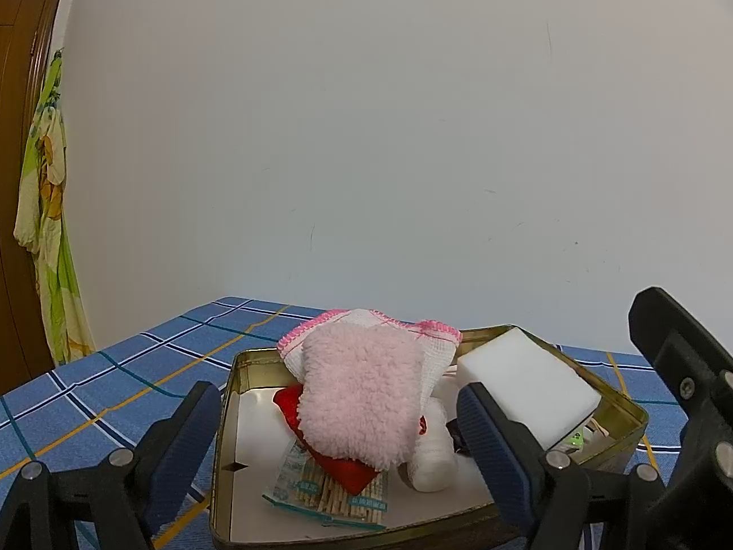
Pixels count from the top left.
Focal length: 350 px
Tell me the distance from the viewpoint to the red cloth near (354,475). 0.186 meters
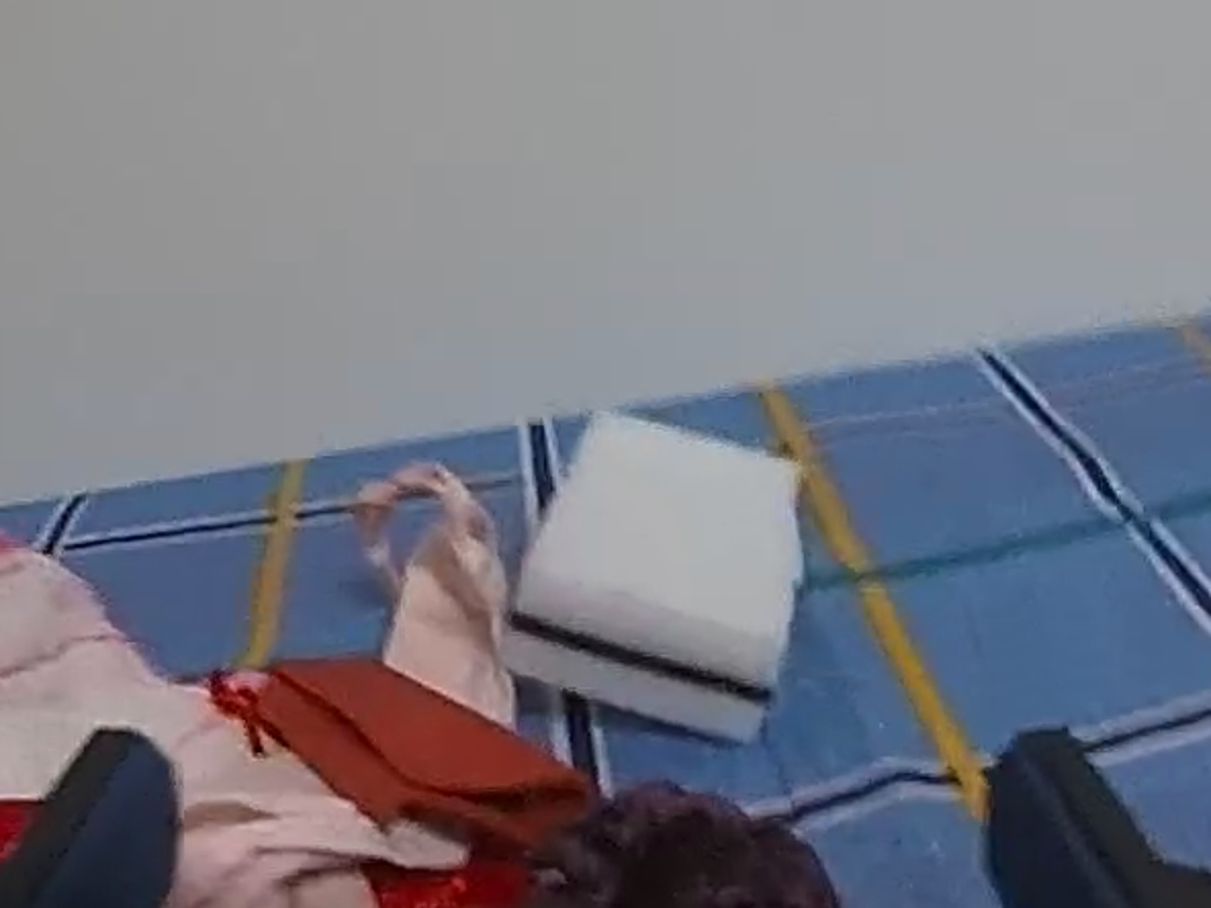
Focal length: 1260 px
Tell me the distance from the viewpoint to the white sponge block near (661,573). 0.257 meters
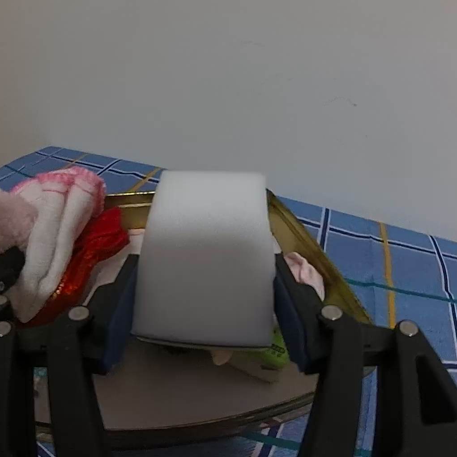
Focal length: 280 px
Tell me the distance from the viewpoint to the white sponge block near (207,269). 0.107 meters
